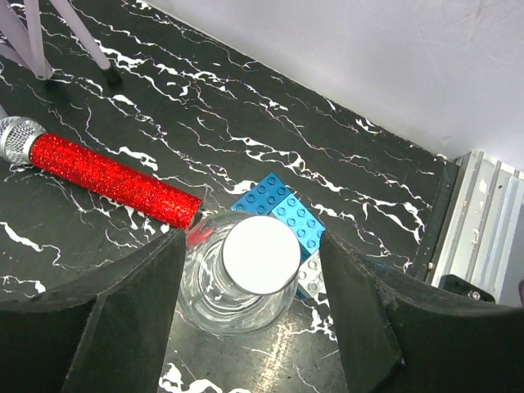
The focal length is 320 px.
Sharing only one half of the picture, right or left, which half would mostly show the red glitter microphone near [26, 143]? Left.
Splitting the picture with one vertical line so the red glitter microphone near [26, 143] and the bottle near [239, 282] land on different sides, which side gets the red glitter microphone near [26, 143]: left or right? Left.
With view-space z negative in front of the camera, would the bottle near [239, 282] or the red glitter microphone near [26, 143] have a z of smaller magnitude? Answer the red glitter microphone near [26, 143] or the bottle near [239, 282]. The bottle.
